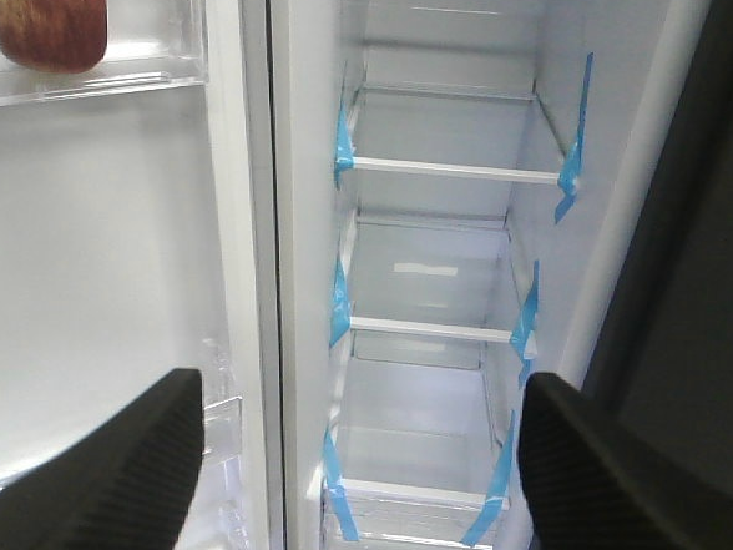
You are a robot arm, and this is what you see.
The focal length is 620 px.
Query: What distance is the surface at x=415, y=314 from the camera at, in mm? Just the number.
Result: 1212
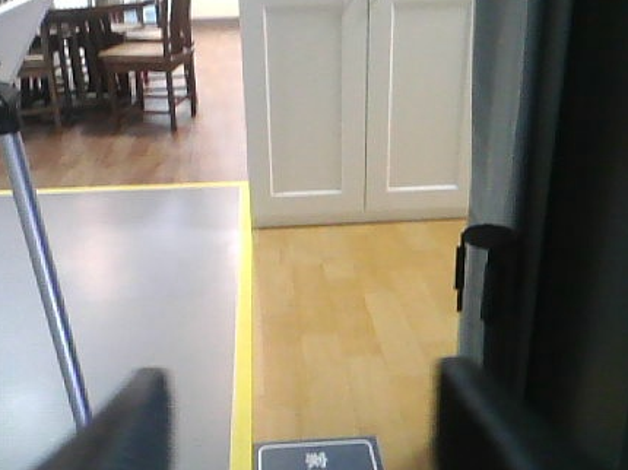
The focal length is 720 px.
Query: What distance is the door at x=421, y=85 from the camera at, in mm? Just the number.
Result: 2807
